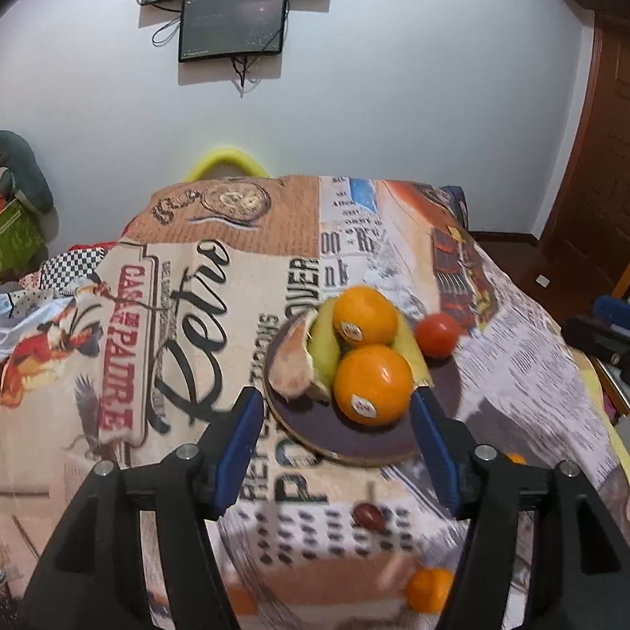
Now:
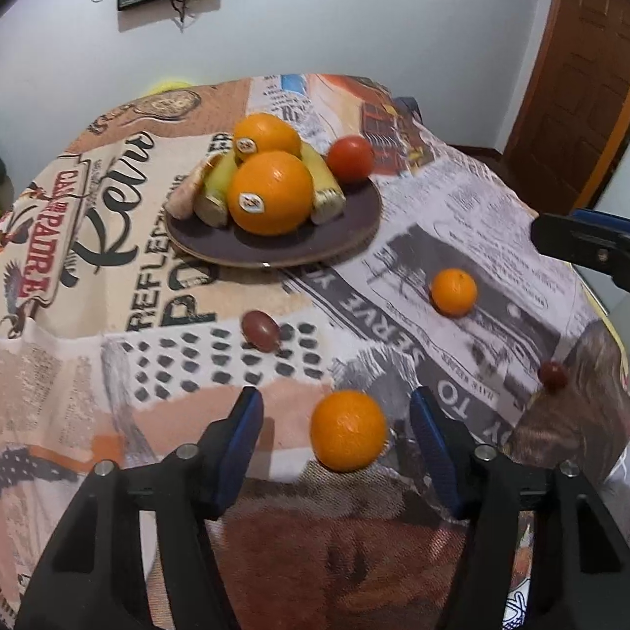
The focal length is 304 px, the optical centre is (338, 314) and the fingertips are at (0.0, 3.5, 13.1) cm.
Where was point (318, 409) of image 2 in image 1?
[412, 577]
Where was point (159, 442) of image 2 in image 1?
[288, 599]
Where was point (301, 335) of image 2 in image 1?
[398, 517]
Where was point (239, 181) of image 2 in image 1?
[347, 375]
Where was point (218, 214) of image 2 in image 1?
[322, 396]
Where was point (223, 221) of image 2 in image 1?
[325, 400]
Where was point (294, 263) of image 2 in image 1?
[395, 460]
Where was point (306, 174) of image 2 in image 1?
[406, 369]
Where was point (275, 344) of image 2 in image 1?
[379, 527]
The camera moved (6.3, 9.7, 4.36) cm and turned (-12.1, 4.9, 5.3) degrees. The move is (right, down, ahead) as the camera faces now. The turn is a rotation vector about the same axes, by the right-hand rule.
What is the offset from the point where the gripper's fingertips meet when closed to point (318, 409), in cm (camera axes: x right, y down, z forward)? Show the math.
Match in image 1: (412, 577)
Lens distortion: too large to triangulate
Depth ≈ 13.2 cm
Right of the camera = (x − centre x) × depth / focal length = (318 − 338) × 13.2 / 304 = -0.9 cm
Down from the camera = (y − centre y) × depth / focal length = (409 − 314) × 13.2 / 304 = 4.1 cm
From the fingertips = (right, down, depth) − fingertips = (-0.9, 4.1, 13.2) − (0.0, 3.5, 13.1) = (-0.9, 0.6, 0.1) cm
Would the fingertips close on that exact spot? yes
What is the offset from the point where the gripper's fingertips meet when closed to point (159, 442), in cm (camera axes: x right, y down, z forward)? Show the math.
Match in image 1: (288, 599)
Lens distortion: too large to triangulate
Depth ≈ 13.0 cm
Right of the camera ≈ -9.5 cm
Down from the camera ≈ 6.7 cm
From the fingertips = (right, down, depth) − fingertips = (-9.5, 6.7, 13.0) − (0.0, 3.5, 13.1) = (-9.5, 3.2, -0.1) cm
Would the fingertips close on that exact spot? no
